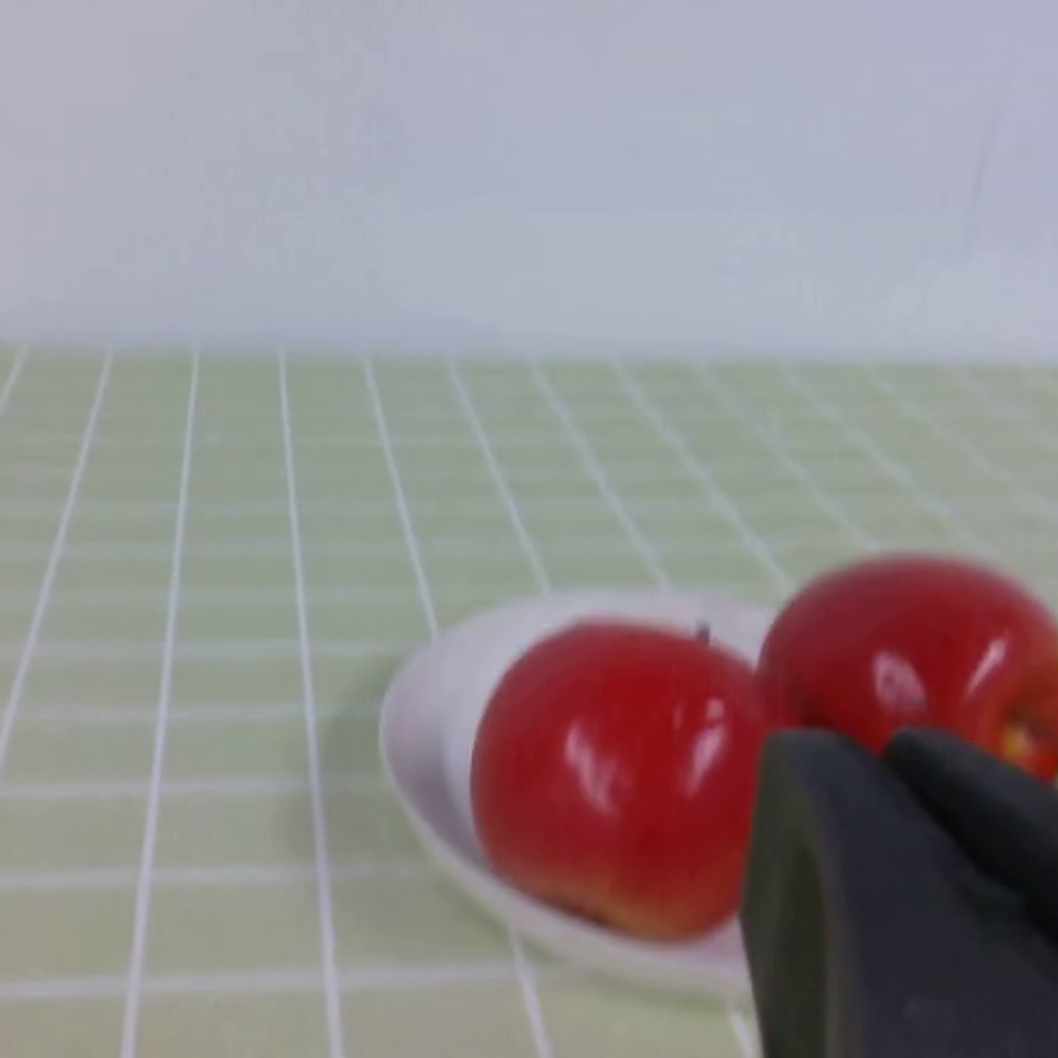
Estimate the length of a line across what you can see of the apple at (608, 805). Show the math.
Real span ≈ 7.1 cm
Opposite edges: (590, 917), (640, 624)
Span in pixels = sqrt((640 - 590)^2 + (917 - 624)^2) = 297 px
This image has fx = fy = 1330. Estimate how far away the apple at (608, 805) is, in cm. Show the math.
Depth = focal length * real span / span in pixels = 1330 * 7.1 / 297 = 31.8 cm
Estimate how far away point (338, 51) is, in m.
0.66
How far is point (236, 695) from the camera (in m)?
0.44
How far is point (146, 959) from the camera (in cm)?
33.6
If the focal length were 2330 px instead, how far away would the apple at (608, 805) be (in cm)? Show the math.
Depth = focal length * real span / span in pixels = 2330 * 7.1 / 297 = 55.7 cm
